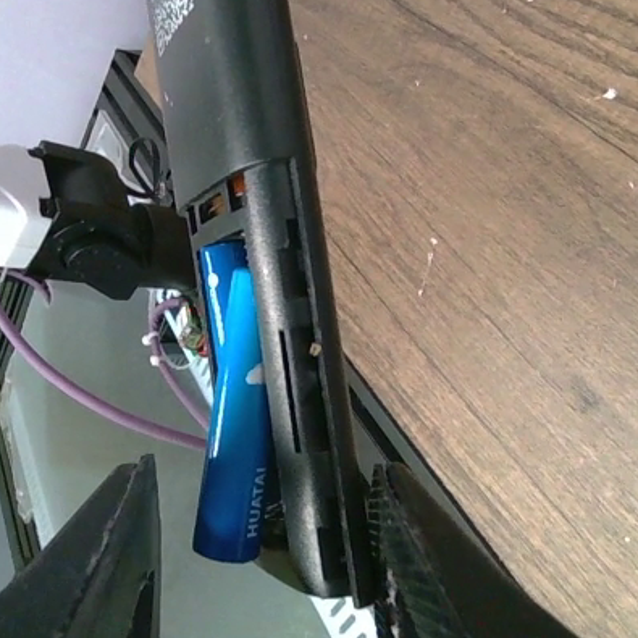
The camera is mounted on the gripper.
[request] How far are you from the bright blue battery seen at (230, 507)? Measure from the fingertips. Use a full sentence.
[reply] Distance from the claw tips to the bright blue battery seen at (230, 507) is estimated at 0.9 cm.
